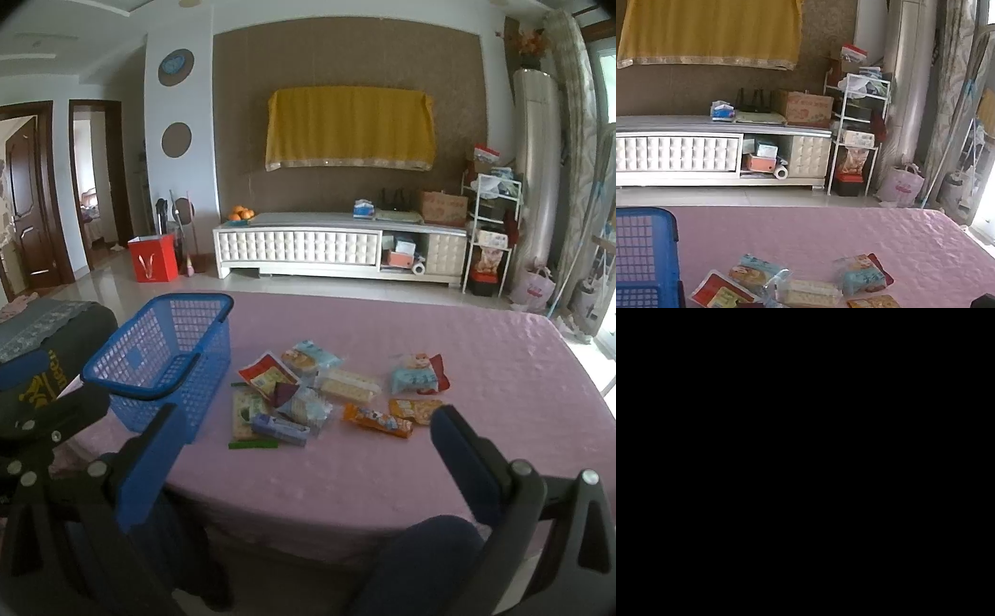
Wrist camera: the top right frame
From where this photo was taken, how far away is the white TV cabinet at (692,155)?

It's roughly 67.1 inches from the lens.

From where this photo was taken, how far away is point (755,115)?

It's roughly 74.5 inches from the lens.

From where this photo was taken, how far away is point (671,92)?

It's roughly 73.2 inches from the lens.

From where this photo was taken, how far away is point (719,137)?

It's roughly 68.2 inches from the lens.

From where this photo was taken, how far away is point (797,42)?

It's roughly 77.8 inches from the lens.

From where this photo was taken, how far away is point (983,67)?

It's roughly 73.9 inches from the lens.

